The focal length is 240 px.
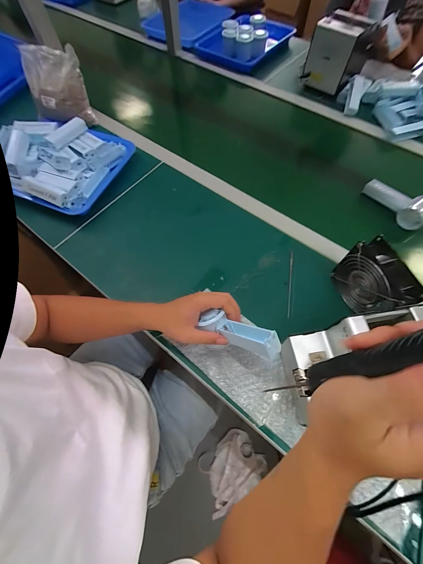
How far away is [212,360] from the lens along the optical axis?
422 millimetres

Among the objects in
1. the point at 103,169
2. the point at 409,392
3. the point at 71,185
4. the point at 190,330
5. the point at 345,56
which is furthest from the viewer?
the point at 345,56

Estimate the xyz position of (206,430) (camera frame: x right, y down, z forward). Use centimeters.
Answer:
(-1.2, 33.8, 55.2)

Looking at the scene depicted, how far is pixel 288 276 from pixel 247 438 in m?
0.805

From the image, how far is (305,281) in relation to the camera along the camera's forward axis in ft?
1.592

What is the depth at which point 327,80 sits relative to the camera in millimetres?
762

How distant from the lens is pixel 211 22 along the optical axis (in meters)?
0.990

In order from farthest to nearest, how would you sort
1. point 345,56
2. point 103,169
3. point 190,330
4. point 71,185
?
point 345,56, point 103,169, point 71,185, point 190,330

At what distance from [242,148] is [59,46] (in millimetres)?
679

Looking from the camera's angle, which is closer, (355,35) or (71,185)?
(71,185)

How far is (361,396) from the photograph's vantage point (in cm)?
13.1

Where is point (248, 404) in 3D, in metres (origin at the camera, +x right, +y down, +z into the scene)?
(0.059, 0.198, 0.392)

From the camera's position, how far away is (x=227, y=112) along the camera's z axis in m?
0.949

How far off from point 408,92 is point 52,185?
1.003 meters

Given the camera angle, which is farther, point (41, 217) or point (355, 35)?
point (355, 35)

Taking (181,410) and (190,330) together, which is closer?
(190,330)

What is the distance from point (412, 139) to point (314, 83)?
13.70 inches

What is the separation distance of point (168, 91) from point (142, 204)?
0.691 m

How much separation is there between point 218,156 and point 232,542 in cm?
126.8

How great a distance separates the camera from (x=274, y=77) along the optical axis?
82.2 cm

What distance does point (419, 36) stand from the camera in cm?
89.5

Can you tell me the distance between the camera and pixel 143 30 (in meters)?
1.035

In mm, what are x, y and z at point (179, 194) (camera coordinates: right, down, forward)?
(-82, -221, 611)
